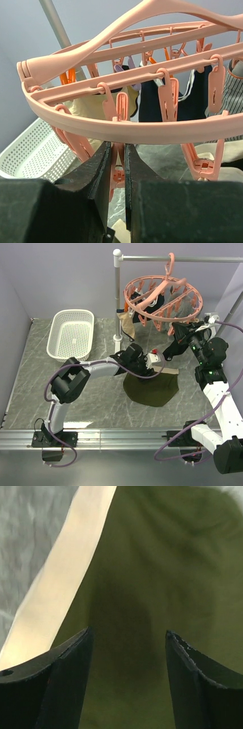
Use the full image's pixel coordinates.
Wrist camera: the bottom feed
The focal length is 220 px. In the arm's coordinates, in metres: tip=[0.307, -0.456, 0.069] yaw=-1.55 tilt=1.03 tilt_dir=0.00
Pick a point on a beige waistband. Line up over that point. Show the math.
Beige waistband: pixel (65, 567)
Where the gripper would land: (129, 635)
Gap right in the picture ≈ -0.059 m
Gap up in the picture ≈ 0.059 m
Picture right, in the arm's axes = (cos(yaw), sin(yaw)) = (cos(-1.55), sin(-1.55)) = (0.021, -1.000)
Picture up, in the arm's axes = (-sin(yaw), cos(yaw)) = (1.000, 0.021)
Move = gap right × picture right + gap up × picture up = -0.059 × (0.021, -1.000) + 0.059 × (1.000, 0.021) = (0.058, 0.060) m
New position = tip + move = (0.307, -0.456) + (0.058, 0.060) = (0.365, -0.396) m
Distance to move = √(0.058² + 0.060²) = 0.083 m
Lined up to begin with (within 0.02 m)? 0.083 ≥ 0.02, so no
